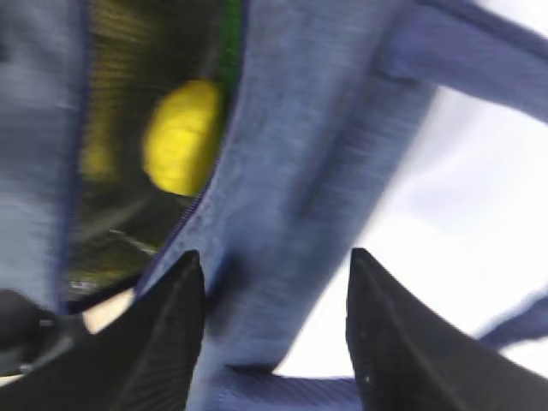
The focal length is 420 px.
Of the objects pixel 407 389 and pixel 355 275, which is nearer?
pixel 407 389

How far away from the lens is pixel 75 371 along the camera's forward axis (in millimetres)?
65

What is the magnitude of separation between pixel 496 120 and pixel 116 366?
260mm

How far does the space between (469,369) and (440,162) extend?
0.231 metres

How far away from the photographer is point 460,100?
0.887 feet

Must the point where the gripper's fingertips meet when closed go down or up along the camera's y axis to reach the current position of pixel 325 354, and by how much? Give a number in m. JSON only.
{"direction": "down", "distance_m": 0.101}

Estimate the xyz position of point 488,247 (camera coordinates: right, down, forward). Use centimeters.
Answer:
(13.2, 3.5, 26.3)

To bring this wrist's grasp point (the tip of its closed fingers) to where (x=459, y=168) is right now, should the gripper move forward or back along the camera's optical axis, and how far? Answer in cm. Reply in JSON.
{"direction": "forward", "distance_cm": 15.1}

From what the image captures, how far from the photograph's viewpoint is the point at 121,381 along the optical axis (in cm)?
6.2

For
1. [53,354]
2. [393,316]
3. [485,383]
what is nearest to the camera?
[485,383]

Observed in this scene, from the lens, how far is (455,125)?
0.272 meters

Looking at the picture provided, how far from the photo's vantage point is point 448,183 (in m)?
0.276

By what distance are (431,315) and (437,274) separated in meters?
0.212

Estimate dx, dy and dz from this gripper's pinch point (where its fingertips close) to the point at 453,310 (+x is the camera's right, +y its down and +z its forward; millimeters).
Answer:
(116, 52, 152)

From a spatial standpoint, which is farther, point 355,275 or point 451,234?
point 451,234

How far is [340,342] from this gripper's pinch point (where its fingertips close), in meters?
0.224

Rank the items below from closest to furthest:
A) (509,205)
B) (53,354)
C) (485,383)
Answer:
(485,383), (509,205), (53,354)

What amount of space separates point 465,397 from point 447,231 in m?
0.236

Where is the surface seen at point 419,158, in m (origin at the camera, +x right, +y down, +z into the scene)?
(0.097, -0.021, 0.285)

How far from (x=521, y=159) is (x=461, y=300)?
0.310 feet

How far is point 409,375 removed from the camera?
0.070 m

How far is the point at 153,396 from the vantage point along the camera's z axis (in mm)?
75

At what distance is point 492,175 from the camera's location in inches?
10.29

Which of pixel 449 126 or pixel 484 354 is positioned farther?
pixel 449 126

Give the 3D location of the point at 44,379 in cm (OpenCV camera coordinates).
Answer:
(-3.4, 2.8, 6.3)

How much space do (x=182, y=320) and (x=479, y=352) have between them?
0.199 feet

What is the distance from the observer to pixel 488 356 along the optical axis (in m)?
0.070
